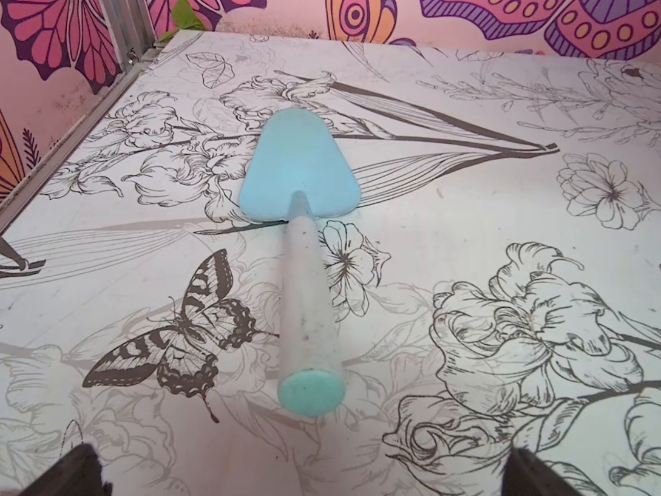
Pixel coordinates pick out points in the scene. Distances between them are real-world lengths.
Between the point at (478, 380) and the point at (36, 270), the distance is 24 cm.
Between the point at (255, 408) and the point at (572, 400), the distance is 14 cm.
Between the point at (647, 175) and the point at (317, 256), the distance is 22 cm.
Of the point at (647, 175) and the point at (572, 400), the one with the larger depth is the point at (647, 175).
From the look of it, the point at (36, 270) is 22 cm from the camera.
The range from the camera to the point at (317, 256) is 20 cm.
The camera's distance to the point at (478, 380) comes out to 19 cm.
